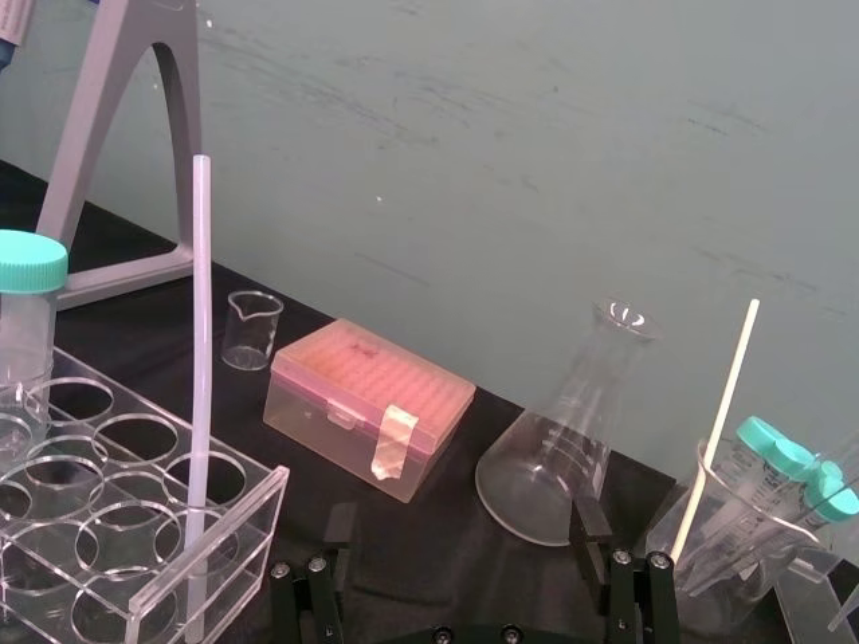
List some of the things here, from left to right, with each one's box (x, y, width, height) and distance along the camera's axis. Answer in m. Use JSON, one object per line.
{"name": "gray pipette stand", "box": [38, 0, 163, 309], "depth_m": 0.334}
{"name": "white stirring stick", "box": [185, 156, 27, 488], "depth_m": 0.214}
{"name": "small glass beaker", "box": [221, 291, 62, 79], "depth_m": 0.376}
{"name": "pink pipette tip box", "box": [264, 319, 211, 183], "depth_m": 0.319}
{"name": "glass Erlenmeyer flask", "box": [475, 301, 183, 245], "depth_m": 0.323}
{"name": "small glass beaker", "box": [646, 443, 173, 193], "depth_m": 0.289}
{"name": "white stirring stick", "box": [670, 299, 90, 263], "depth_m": 0.322}
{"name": "gray pipette stand", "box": [774, 549, 82, 95], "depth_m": 0.343}

